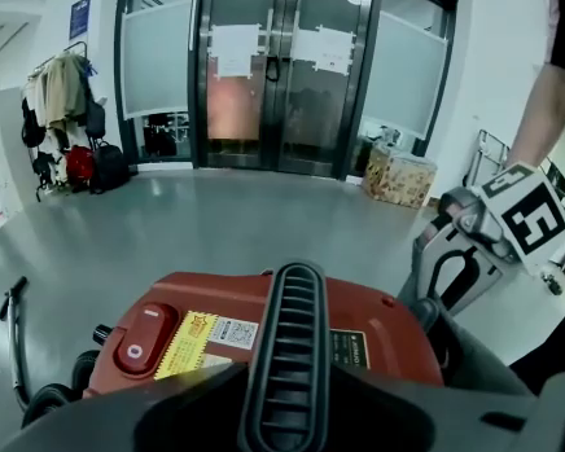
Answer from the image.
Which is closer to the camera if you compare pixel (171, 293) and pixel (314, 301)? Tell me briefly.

Pixel (314, 301) is the nearer one.

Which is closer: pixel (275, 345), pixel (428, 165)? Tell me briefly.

pixel (275, 345)

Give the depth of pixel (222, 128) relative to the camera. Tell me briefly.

I'd estimate 2054 mm.

